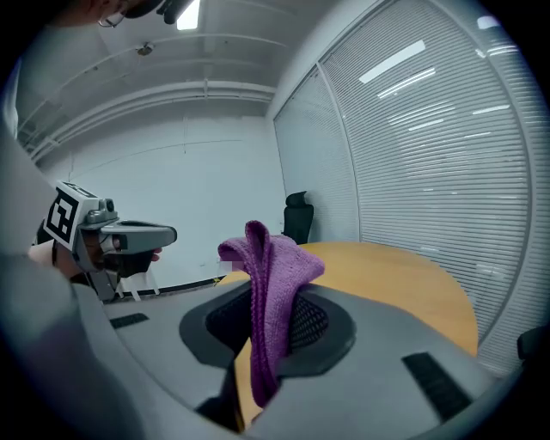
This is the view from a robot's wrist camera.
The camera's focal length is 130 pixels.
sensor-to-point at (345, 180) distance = 100 cm
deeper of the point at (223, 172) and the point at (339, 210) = The point at (223, 172)
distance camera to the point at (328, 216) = 128 cm
